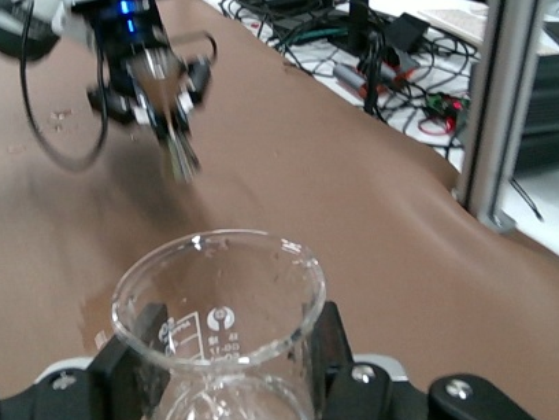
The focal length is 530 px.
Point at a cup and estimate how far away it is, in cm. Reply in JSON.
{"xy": [218, 309], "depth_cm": 15.7}
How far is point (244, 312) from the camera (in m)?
0.157
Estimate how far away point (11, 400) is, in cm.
11.1
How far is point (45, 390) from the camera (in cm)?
11.0
